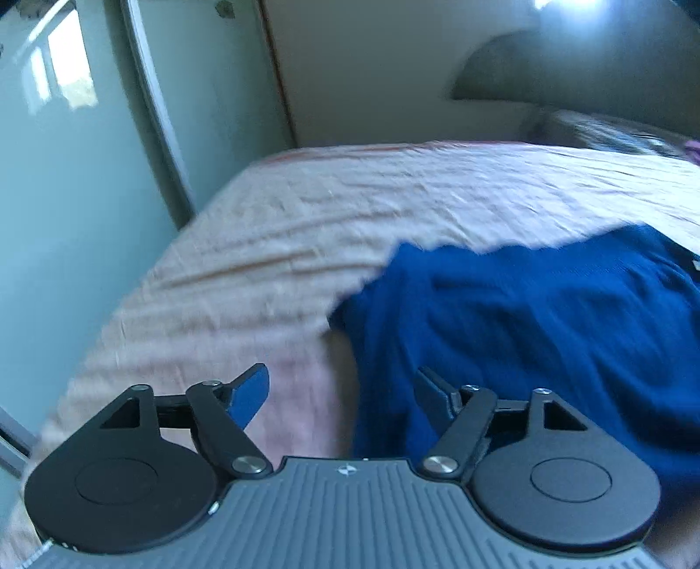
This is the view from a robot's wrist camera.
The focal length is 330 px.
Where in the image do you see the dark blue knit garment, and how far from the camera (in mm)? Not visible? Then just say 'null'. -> 525,324, 180mm
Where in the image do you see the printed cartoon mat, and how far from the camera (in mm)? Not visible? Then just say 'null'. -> null
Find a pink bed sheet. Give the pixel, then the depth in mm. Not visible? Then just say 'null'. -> 306,227, 375mm
